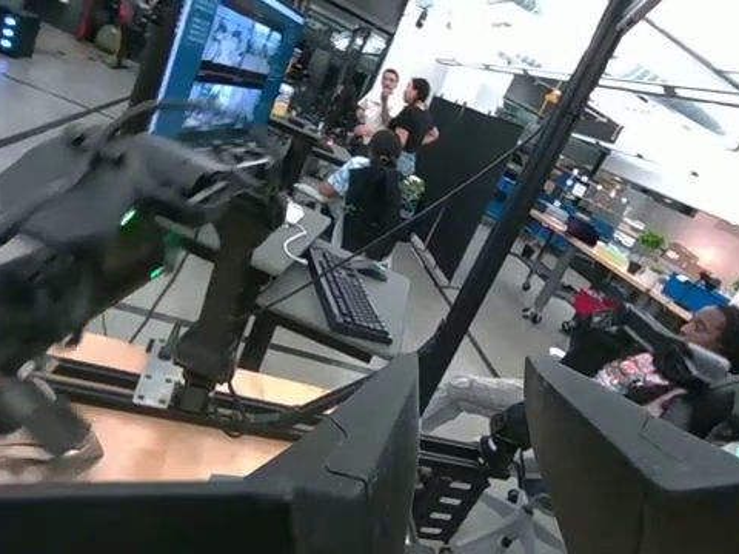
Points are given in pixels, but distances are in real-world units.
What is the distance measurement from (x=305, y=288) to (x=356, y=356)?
0.773 feet

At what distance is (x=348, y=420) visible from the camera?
0.243ft

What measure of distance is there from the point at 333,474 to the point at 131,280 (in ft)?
1.130

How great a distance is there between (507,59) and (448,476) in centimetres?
538.8

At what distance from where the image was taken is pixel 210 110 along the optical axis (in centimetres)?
130.8

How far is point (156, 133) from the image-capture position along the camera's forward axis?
112.4cm

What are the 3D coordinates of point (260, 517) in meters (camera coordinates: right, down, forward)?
(-0.008, 0.017, 0.036)

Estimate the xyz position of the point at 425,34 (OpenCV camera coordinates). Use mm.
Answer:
(651, -2761, 5651)

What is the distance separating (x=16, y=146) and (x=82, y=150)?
14.553 feet

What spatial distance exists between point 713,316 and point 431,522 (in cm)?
138.5

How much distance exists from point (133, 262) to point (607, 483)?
1.138ft

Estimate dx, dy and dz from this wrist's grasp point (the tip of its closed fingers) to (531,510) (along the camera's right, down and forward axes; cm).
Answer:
(70.8, 102.7, 204.6)

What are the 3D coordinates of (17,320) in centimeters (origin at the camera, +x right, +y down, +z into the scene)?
(-20.4, 2.6, 31.1)

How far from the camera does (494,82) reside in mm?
5479

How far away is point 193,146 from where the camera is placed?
131.2 centimetres

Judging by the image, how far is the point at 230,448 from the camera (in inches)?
32.03

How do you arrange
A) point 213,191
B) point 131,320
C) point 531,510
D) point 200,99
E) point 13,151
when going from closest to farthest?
point 213,191 → point 200,99 → point 531,510 → point 131,320 → point 13,151

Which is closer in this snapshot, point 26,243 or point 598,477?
point 598,477

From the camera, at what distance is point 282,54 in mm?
1584

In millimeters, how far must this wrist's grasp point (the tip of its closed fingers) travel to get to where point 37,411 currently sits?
332

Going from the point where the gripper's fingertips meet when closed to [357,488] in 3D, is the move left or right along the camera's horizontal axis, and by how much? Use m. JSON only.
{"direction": "left", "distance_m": 0.023}

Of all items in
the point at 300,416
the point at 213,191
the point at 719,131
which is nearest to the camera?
the point at 213,191

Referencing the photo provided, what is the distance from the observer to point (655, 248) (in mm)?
4738

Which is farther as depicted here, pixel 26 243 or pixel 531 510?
pixel 531 510

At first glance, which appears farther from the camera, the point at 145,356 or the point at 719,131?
the point at 719,131

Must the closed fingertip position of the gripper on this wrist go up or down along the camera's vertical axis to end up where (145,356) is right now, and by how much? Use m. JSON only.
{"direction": "down", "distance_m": 0.122}

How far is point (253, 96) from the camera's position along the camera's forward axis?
60.08 inches
